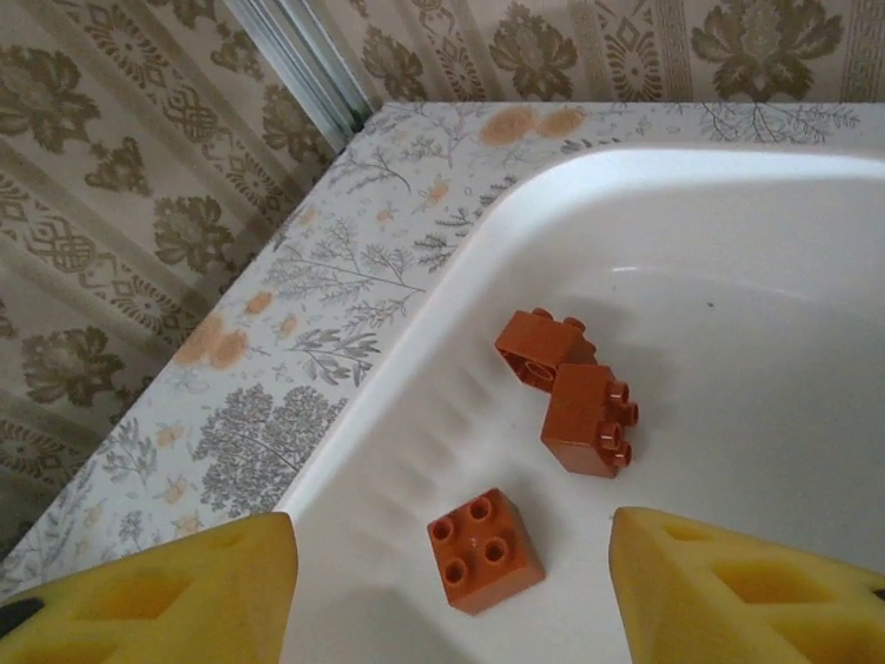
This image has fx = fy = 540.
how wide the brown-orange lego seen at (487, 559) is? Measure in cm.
3.3 centimeters

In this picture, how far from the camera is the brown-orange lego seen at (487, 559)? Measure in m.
0.184 meters

